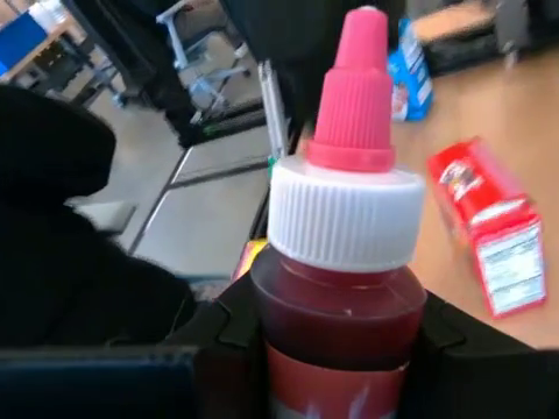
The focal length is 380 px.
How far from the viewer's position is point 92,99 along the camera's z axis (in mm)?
3708

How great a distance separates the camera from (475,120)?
434 millimetres

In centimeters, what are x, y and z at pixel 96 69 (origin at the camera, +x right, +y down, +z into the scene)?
(-178.5, -136.8, 367.7)

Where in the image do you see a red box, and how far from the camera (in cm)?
(492, 227), 21.5 cm

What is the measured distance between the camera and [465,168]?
23.9 centimetres

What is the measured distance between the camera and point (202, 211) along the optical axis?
2149 mm

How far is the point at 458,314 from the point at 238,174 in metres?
2.174

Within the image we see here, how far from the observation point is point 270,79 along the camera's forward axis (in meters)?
0.576

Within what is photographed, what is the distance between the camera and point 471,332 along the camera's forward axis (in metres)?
0.063

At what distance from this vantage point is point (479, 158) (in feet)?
0.778

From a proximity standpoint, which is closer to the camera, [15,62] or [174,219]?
[174,219]

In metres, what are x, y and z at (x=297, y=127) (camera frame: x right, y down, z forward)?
(0.030, -0.135, 0.622)

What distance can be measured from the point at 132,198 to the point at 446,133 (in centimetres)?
260.0

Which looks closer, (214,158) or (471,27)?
(471,27)

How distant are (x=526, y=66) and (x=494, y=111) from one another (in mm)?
79

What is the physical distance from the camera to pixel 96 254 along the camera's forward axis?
0.652 metres

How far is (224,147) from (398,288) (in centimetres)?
252.7

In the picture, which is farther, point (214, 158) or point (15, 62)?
point (15, 62)
